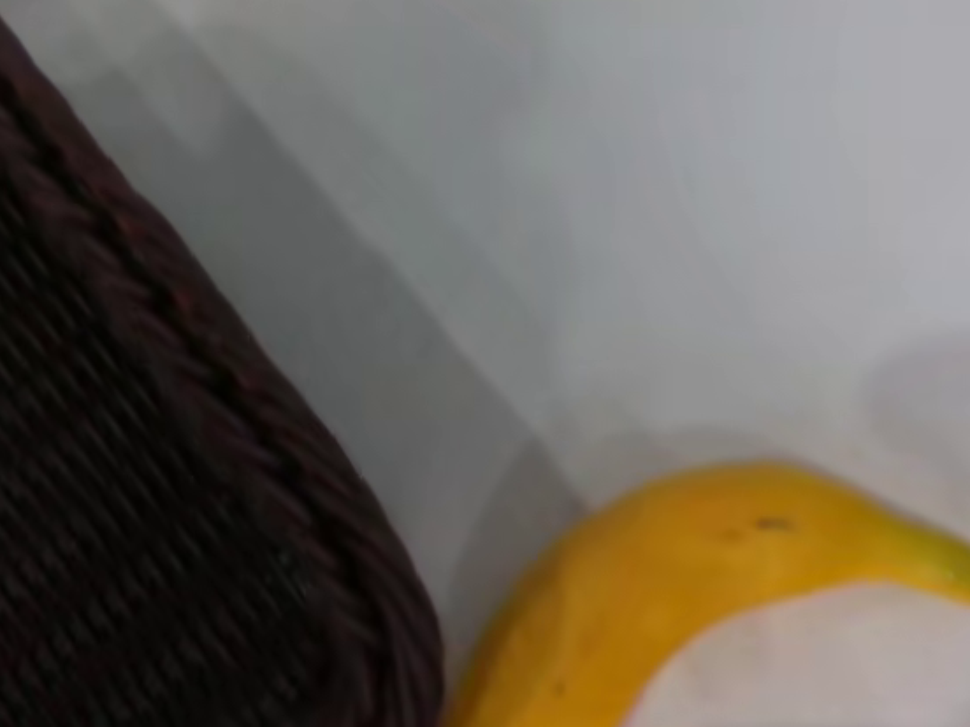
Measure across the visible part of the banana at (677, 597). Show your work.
Real size ≈ 11.7 cm
Edges: (461, 685), (896, 509)
Size in pixels = √((896 − 461)² + (685 − 509)²) = 469 px
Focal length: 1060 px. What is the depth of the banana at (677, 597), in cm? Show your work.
Distance = focal length × real size / size in pixels = 1060 × 11.7 / 469 = 26.4 cm
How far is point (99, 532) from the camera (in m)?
0.295
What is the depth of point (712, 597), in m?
0.261
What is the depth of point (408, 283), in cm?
30.8
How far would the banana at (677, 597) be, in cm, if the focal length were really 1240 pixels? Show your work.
Distance = focal length × real size / size in pixels = 1240 × 11.7 / 469 = 30.9 cm
